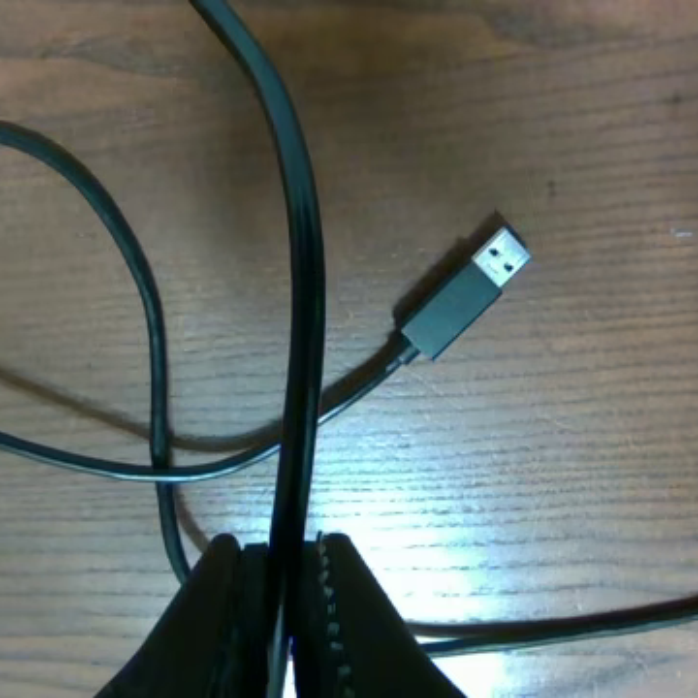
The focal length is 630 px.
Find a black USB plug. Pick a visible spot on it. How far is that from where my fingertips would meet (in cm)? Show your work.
Where the fingertips would meet: pixel (275, 573), depth ≈ 9.5 cm
Black USB plug: pixel (468, 291), depth ≈ 17.2 cm
Ahead = object depth - fingertip depth = 17.2 - 9.5 = 7.7 cm
Right of the fingertips ≈ 5.2 cm
Down from the fingertips ≈ -5.0 cm
Total distance = √(ahead² + right² + down²) = √(7.7² + 5.2² + (-5.0)²) = 10.6 cm
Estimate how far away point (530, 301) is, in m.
0.177
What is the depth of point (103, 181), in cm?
17.9
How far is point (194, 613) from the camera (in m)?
0.069
